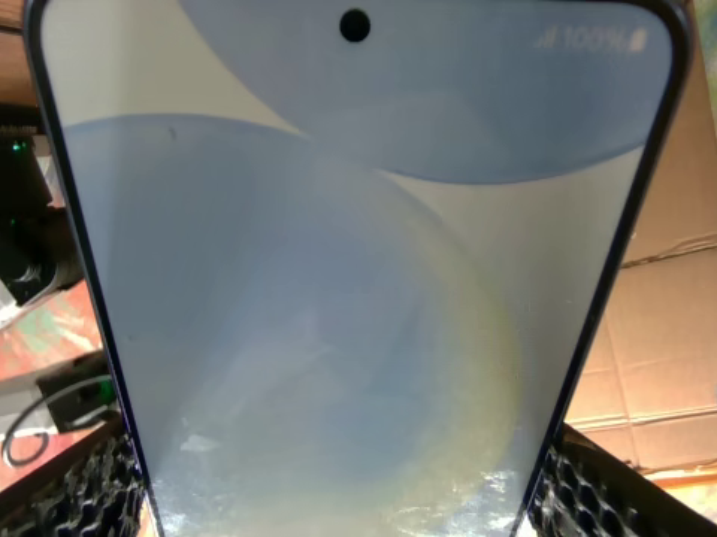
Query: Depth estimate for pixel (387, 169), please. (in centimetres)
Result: 6.3 cm.
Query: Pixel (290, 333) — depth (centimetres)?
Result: 7.4 cm.
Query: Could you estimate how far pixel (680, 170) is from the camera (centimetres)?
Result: 81.1 cm.
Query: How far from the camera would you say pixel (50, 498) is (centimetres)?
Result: 6.2 cm.
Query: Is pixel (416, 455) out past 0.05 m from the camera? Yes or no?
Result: Yes.
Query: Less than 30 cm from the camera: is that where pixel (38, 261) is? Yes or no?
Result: No.
